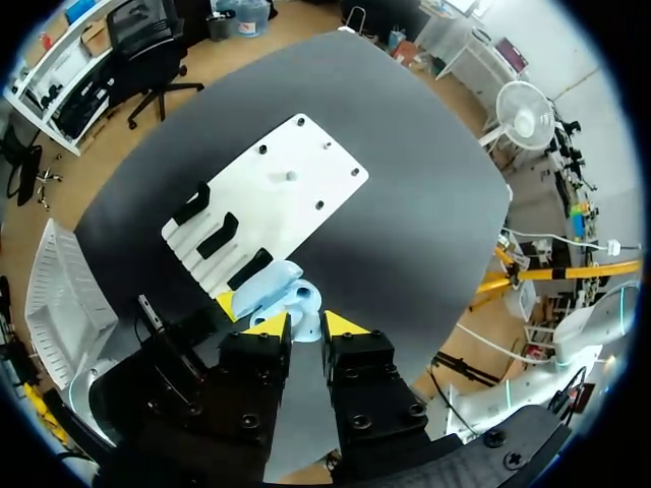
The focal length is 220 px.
Prompt: Any case in view? Return JSON.
Response: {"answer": true}

